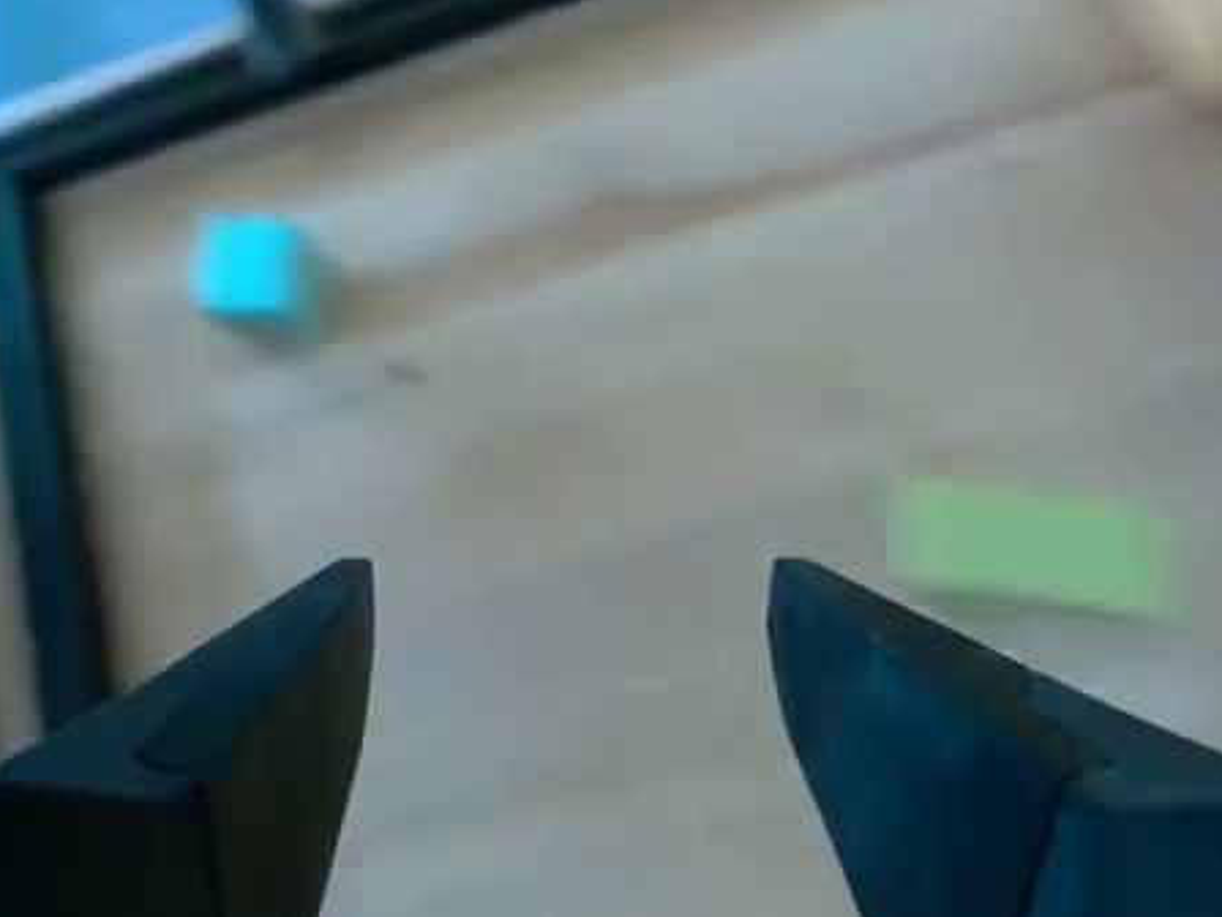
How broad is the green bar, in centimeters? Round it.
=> 3 cm
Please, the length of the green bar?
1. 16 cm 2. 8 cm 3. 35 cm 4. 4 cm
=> 2
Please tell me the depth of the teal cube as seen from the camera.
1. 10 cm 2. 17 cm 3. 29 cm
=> 3
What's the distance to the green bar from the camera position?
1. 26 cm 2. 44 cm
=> 1
